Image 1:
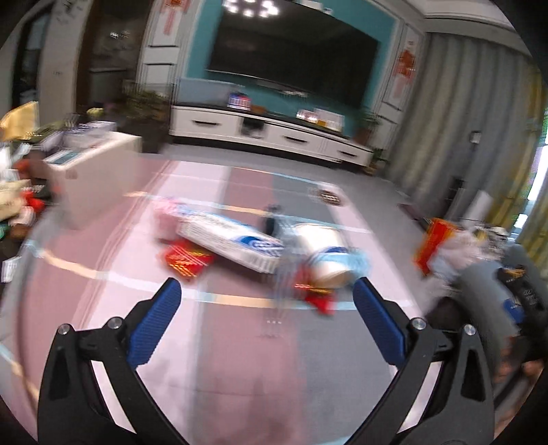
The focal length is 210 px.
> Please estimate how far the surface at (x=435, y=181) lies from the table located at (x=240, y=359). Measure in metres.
2.6 m
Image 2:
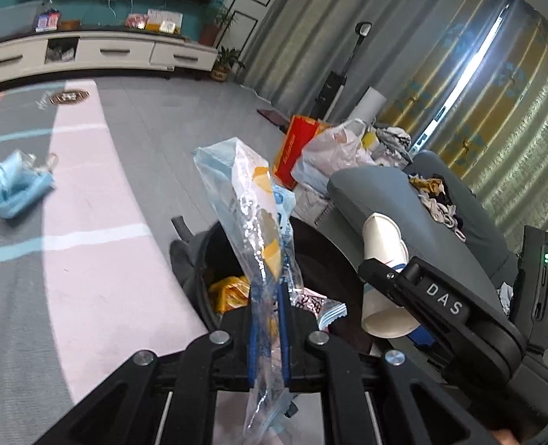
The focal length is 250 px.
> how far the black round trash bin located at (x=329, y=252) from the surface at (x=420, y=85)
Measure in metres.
1.8 m
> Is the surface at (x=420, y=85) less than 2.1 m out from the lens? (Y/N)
Y
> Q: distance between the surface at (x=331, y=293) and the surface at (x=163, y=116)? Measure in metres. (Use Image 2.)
1.4 m
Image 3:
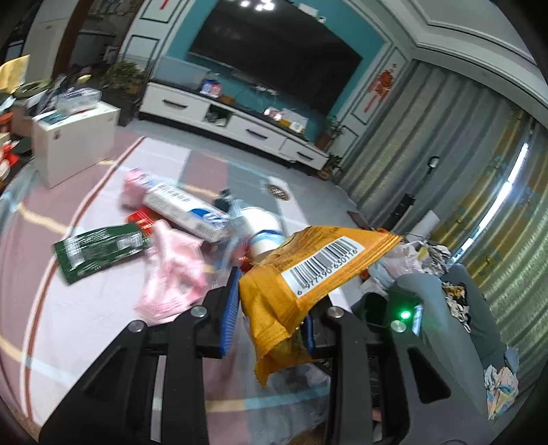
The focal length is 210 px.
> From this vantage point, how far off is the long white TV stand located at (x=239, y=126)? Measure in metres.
1.9 m
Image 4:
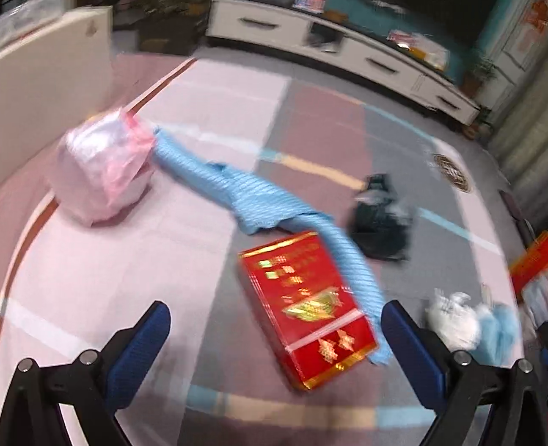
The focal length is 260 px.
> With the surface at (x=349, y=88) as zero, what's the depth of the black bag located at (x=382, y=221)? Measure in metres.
-1.3 m
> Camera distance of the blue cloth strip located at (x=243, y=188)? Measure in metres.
0.2 m
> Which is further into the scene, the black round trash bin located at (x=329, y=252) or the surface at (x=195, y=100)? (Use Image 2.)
the surface at (x=195, y=100)
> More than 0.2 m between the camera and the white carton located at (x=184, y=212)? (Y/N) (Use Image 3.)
Y
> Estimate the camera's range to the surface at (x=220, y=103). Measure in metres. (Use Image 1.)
1.7 m
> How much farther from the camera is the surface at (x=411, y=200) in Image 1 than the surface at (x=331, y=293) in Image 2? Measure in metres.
1.8 m
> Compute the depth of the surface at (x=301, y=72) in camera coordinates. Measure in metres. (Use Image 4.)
1.4 m
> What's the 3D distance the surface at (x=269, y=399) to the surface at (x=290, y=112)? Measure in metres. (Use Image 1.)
2.3 m
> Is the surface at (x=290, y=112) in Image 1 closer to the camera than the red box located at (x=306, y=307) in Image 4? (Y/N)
N
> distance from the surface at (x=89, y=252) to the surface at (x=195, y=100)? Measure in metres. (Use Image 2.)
1.7 m
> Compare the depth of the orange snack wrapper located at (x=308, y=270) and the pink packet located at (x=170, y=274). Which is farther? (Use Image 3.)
the pink packet
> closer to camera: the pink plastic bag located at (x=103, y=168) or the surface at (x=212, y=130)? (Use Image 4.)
the pink plastic bag located at (x=103, y=168)
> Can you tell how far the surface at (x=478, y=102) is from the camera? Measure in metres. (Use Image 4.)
1.6 m
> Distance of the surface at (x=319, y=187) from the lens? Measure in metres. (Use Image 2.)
1.0 m
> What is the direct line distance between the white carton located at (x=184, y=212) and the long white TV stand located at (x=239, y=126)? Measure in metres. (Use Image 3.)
1.8 m
